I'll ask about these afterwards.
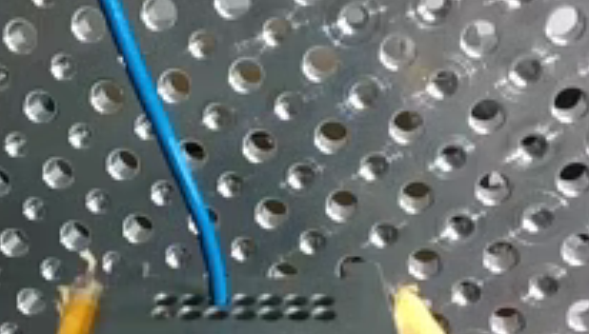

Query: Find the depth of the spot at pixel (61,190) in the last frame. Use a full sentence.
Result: The spot at pixel (61,190) in the last frame sits 24.7cm from the camera.
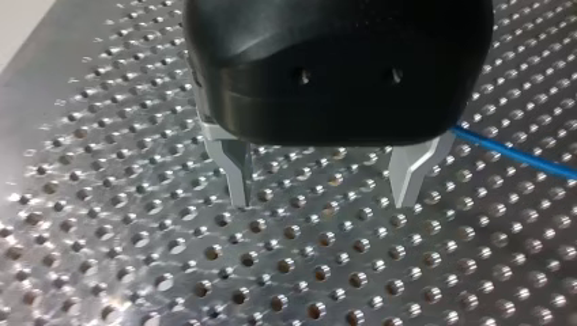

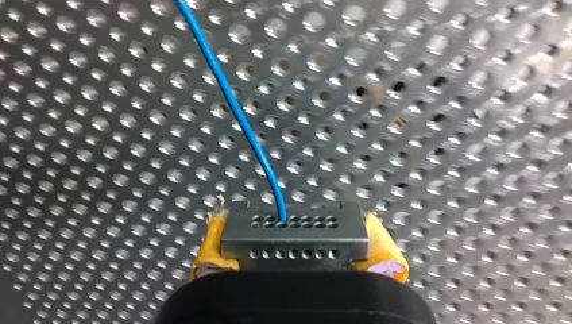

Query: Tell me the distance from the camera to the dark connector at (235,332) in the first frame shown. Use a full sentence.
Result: Along the camera's viewing axis, the dark connector at (235,332) in the first frame shown is 11.3cm out.
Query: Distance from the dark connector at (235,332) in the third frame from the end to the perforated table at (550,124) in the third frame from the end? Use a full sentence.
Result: The estimated distance from the dark connector at (235,332) in the third frame from the end to the perforated table at (550,124) in the third frame from the end is 13.9cm.
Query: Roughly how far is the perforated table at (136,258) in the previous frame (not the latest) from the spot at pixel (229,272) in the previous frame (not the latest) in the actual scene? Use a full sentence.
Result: Going straight from the perforated table at (136,258) in the previous frame (not the latest) to the spot at pixel (229,272) in the previous frame (not the latest) covers 5.0cm.
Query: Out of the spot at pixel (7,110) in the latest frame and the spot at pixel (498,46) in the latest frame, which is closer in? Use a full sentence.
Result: Looking at the spot at pixel (7,110) in the latest frame and the spot at pixel (498,46) in the latest frame, what sits nearer the lens is the spot at pixel (498,46) in the latest frame.
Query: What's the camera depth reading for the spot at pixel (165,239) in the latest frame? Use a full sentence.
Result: The camera is separated from the spot at pixel (165,239) in the latest frame by 28.9cm.
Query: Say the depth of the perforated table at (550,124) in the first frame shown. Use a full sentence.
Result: The depth of the perforated table at (550,124) in the first frame shown is 22.7cm.
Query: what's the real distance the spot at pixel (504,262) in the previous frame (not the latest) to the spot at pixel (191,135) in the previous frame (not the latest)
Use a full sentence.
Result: Going straight from the spot at pixel (504,262) in the previous frame (not the latest) to the spot at pixel (191,135) in the previous frame (not the latest) covers 20.2cm.
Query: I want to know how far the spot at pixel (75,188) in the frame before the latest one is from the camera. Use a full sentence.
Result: The photo places the spot at pixel (75,188) in the frame before the latest one at a depth of 24.0cm.
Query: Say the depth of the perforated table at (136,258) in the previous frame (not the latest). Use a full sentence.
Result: Seen from the camera, the perforated table at (136,258) in the previous frame (not the latest) lies at a depth of 22.2cm.
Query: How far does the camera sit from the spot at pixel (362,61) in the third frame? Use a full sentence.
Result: Relative to the camera, the spot at pixel (362,61) in the third frame sits at a depth of 21.2cm.
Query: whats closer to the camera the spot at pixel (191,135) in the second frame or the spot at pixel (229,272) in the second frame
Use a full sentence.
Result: Between the spot at pixel (191,135) in the second frame and the spot at pixel (229,272) in the second frame, the one closer to the camera is the spot at pixel (229,272) in the second frame.
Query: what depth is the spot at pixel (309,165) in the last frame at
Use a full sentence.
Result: The estimated depth of the spot at pixel (309,165) in the last frame from the camera is 24.3cm.
